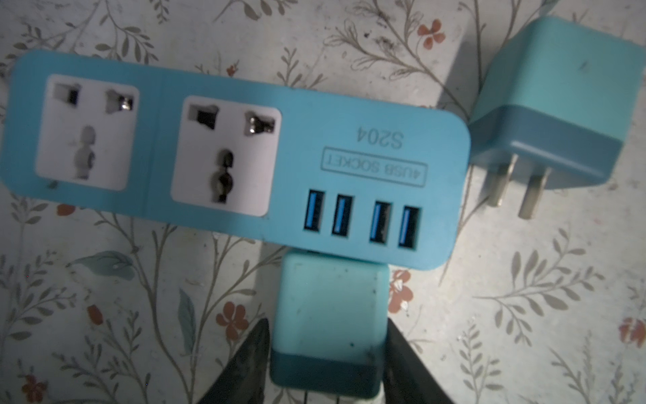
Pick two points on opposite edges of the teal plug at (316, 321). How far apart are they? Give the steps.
True span ≈ 3.8 cm
Opposite edges: (275, 316), (386, 332)
Span in pixels = sqrt((386 - 275)^2 + (332 - 316)^2) = 112 px
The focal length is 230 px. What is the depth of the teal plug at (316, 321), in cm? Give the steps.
Depth = focal length * true span / span in pixels = 230 * 3.8 / 112 = 7.8 cm
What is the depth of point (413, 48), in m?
0.102
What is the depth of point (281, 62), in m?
0.105
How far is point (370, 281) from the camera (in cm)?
7.6
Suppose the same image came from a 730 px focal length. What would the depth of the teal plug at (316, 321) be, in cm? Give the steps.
Depth = focal length * true span / span in pixels = 730 * 3.8 / 112 = 24.8 cm
